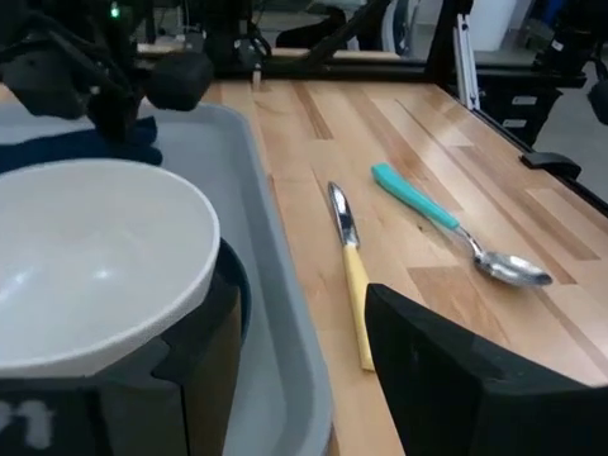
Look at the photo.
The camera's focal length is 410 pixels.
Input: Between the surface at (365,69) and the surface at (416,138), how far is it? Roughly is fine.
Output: 9 in or so.
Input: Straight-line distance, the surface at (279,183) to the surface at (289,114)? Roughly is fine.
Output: Looks like 7 in.
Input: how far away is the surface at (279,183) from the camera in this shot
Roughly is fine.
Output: The surface at (279,183) sits about 16 in away.
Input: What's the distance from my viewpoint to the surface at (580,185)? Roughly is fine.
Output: 19 in, roughly.
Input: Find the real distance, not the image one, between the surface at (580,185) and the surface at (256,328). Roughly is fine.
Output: roughly 16 in
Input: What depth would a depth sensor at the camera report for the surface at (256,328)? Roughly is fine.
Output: Somewhere near 10 in.
